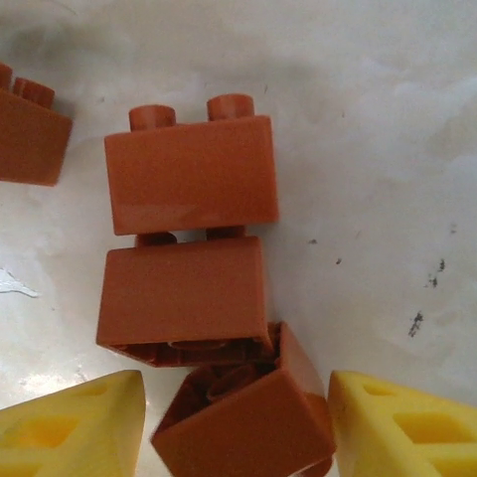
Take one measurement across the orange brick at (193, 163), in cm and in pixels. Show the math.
Physical size ≈ 3.1 cm
Endpoints: (108, 171), (273, 156)
Size in pixels = sqrt((273 - 108)^2 + (171 - 156)^2) = 166 px
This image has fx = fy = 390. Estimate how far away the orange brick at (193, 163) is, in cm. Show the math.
Distance from the camera = focal length * physical size / size in pixels = 390 * 3.1 / 166 = 7.3 cm
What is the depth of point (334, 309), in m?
0.101
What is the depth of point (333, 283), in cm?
10.1
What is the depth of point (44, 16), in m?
0.105
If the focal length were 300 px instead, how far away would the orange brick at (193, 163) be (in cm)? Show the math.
Distance from the camera = focal length * physical size / size in pixels = 300 * 3.1 / 166 = 5.6 cm
